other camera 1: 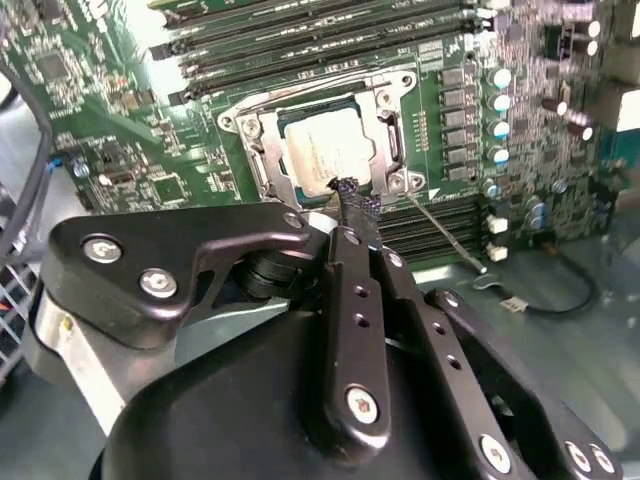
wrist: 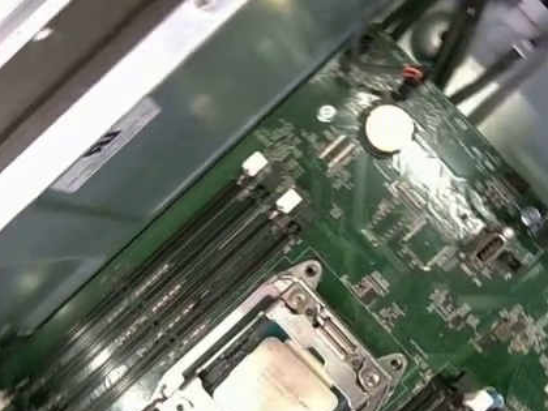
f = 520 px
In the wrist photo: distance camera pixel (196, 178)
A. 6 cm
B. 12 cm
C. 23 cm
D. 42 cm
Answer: C
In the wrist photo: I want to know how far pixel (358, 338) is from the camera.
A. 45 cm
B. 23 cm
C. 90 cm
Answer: B
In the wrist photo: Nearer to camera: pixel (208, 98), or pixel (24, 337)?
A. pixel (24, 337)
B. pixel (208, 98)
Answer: B
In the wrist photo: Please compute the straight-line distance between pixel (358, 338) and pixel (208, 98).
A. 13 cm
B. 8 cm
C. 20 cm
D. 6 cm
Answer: A
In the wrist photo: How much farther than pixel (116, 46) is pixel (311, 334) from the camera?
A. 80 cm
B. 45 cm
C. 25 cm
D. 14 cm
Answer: D
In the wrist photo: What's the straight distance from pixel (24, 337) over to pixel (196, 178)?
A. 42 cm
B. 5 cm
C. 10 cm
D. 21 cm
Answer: C
